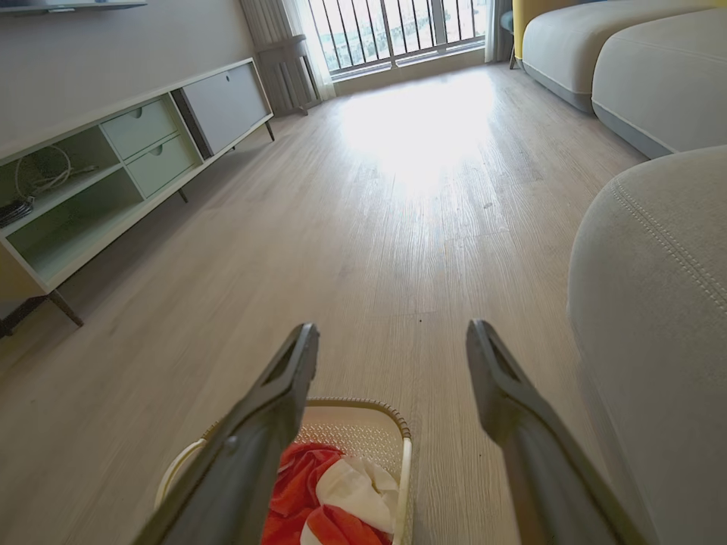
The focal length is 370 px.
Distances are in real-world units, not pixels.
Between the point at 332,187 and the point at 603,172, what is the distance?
3.381ft

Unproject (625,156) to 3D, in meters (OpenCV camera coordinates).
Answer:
(0.867, -0.385, 1.174)

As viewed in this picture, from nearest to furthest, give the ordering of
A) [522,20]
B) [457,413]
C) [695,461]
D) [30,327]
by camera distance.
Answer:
[695,461], [457,413], [30,327], [522,20]

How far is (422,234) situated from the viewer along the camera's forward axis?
1.121 m

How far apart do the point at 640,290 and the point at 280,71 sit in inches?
139.18

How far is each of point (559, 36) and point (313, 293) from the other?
1.700 meters

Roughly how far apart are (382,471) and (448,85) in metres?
2.918

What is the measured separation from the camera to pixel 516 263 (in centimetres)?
88.5

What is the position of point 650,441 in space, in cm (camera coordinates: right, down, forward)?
(27.1, 16.0, 33.1)

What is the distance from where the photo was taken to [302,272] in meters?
1.128

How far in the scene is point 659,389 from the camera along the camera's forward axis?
1.018ft

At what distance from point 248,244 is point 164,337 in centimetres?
45.6

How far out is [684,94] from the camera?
0.833m

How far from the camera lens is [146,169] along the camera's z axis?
1.533m

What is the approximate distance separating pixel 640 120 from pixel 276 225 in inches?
49.65

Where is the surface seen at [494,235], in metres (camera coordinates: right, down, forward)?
(0.360, -0.100, 1.010)

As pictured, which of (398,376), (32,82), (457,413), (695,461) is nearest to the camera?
(695,461)

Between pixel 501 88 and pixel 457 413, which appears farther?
pixel 501 88

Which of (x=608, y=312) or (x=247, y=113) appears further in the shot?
(x=247, y=113)

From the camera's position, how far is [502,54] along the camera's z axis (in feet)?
10.227

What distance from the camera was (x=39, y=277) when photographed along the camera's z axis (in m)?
1.085

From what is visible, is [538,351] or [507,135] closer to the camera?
[538,351]

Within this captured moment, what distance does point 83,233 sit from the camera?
1377mm
